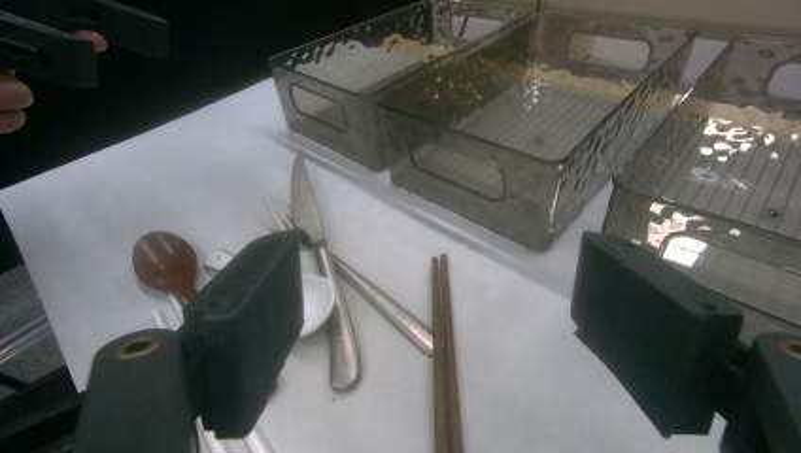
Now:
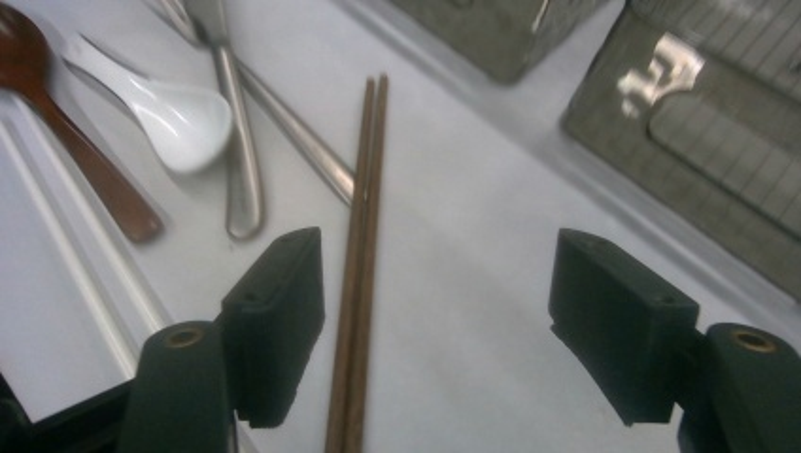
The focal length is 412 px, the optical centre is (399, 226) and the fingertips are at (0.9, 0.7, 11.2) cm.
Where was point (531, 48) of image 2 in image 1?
[554, 223]
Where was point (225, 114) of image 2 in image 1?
[330, 291]
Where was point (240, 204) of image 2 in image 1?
[341, 360]
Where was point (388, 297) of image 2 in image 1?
[477, 433]
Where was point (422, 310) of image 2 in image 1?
[509, 443]
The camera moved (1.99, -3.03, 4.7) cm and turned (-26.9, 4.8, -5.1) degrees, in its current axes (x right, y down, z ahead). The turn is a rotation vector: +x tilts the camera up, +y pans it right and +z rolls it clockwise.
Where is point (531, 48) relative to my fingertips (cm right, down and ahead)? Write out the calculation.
Same point in image 1: (554, 223)
Lens distortion: small, but the parallax is too slight for a reliable depth
Depth ≈ 20.5 cm
Right of the camera = (x - centre x) · depth / focal length = (531 - 399) · 20.5 / 412 = 6.6 cm
Down from the camera = (y - centre y) · depth / focal length = (48 - 226) · 20.5 / 412 = -8.9 cm
Offset = (right, down, depth) - fingertips = (6.6, -8.9, 20.5) - (0.9, 0.7, 11.2) = (5.7, -9.6, 9.3) cm
Between the fingers? no
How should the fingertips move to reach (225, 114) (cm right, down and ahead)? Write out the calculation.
Same point in image 1: (330, 291)
Lens distortion: small
Without the rotation = (330, 291) rotated by (26.9, -4.8, 5.1) degrees = (293, 83)
Parallax in x = 293 - 225 = 68 px
Pixels from centre = 293 - 399 = -106 px
Depth = (focal length · move right - pixels from centre · move ahead) / parallax = (412 · 1.99 - (-106) · 4.7) / 68 = (819.88 - (-498.2)) / 68 = 1318.08 / 68 = 19.4 cm
Right of the camera = (x - centre x) · depth / focal length = (225 - 399) · 19.4 / 412 = -8.2 cm
Down from the camera = (y - centre y) · depth / focal length = (114 - 226) · 19.4 / 412 = -5.3 cm
Offset = (right, down, depth) - fingertips = (-8.2, -5.3, 19.4) - (0.9, 0.7, 11.2) = (-9.1, -6.0, 8.2) cm
Between the fingers? no
